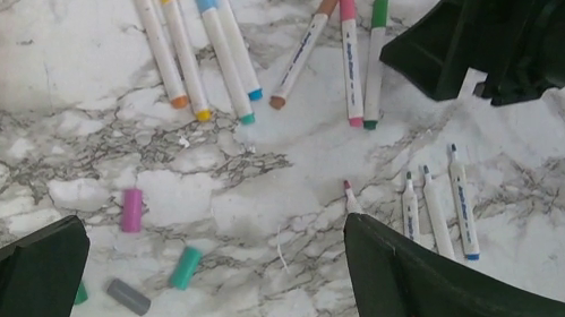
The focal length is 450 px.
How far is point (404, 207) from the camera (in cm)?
39.8
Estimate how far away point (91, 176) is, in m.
0.309
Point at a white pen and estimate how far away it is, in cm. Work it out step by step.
Location: (464, 208)
Opposite edges: (453, 144), (473, 260)
Size in the image = sqrt((473 - 453)^2 + (260 - 144)^2) = 118 px
True size ≈ 11.1 cm
Depth = focal length * true size / size in the image = 450 * 11.1 / 118 = 42.3 cm
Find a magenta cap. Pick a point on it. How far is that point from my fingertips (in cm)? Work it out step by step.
Where the fingertips would meet: at (214, 224), depth ≈ 14.9 cm
Magenta cap: at (133, 196), depth ≈ 31.1 cm
Ahead = object depth - fingertip depth = 31.1 - 14.9 = 16.2 cm
Right of the fingertips ≈ -6.5 cm
Down from the fingertips ≈ 0.1 cm
Total distance = sqrt(ahead^2 + right^2 + down^2) = sqrt(16.2^2 + (-6.5)^2 + 0.1^2) = 17.5 cm
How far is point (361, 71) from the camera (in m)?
0.397
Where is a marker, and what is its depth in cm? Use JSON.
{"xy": [298, 58], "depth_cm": 36.3}
